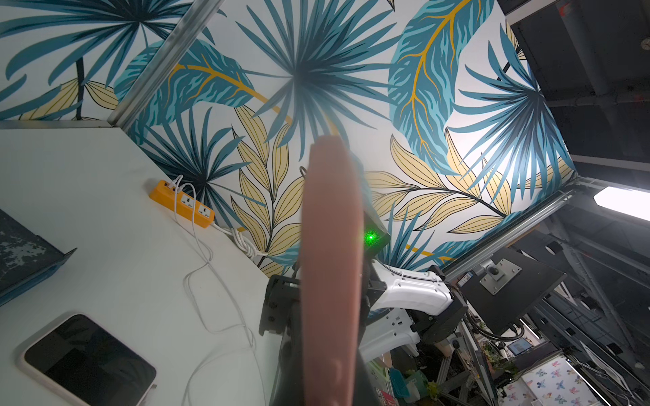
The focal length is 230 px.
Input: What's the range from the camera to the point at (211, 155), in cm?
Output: 69.0
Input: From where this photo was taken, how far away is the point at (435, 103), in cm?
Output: 62.6
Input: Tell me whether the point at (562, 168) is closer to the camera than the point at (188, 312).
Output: no
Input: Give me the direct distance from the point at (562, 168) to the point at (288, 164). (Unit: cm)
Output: 81.5
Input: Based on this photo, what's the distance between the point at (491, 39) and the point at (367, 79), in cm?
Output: 31.8
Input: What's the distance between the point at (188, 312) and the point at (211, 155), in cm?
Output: 41.5
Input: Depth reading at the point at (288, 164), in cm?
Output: 69.0
